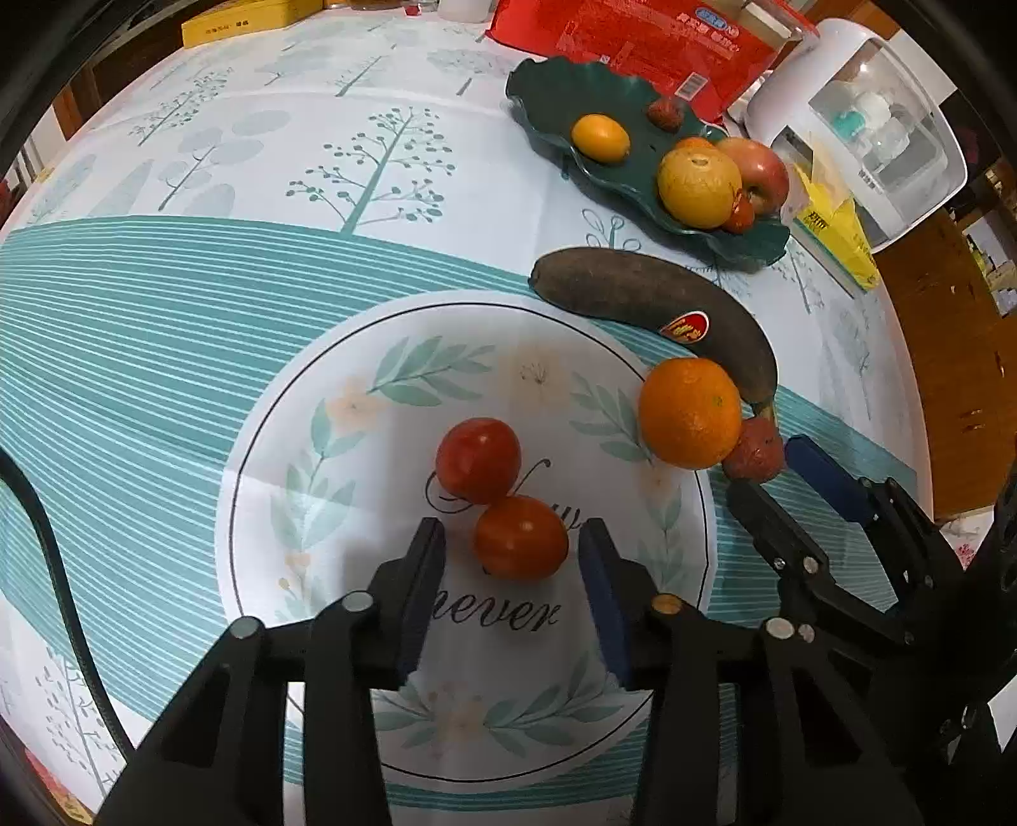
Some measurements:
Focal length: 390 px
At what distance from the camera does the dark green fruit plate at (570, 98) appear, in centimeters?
22.0

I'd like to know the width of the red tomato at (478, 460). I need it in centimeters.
2.6

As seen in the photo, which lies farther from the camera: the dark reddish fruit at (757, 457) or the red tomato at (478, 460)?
dark reddish fruit

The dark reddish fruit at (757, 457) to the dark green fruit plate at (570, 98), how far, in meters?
0.287

